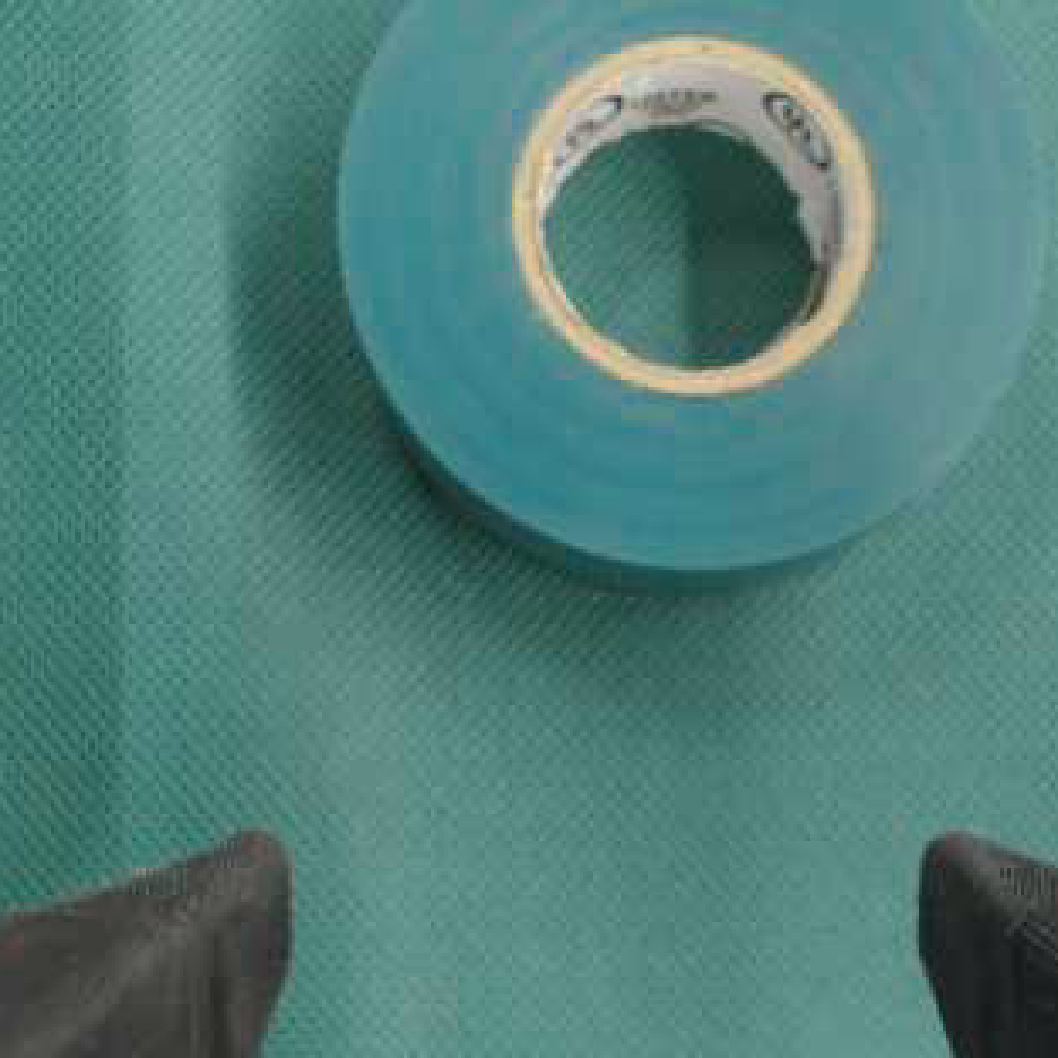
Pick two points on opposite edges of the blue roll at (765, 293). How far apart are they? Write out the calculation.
Actual size ≈ 7.0 cm
Edges: (350, 293), (1035, 293)
Apparent size = 1035 − 350 = 685 px
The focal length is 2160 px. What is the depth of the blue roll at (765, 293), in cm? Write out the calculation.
Distance from the camera = focal length × actual size / apparent size = 2160 × 7.0 / 685 = 22.1 cm
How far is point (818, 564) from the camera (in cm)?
22.5
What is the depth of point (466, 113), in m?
0.22
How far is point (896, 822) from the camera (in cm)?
23.3
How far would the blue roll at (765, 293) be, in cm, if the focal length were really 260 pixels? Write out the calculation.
Distance from the camera = focal length × actual size / apparent size = 260 × 7.0 / 685 = 2.7 cm
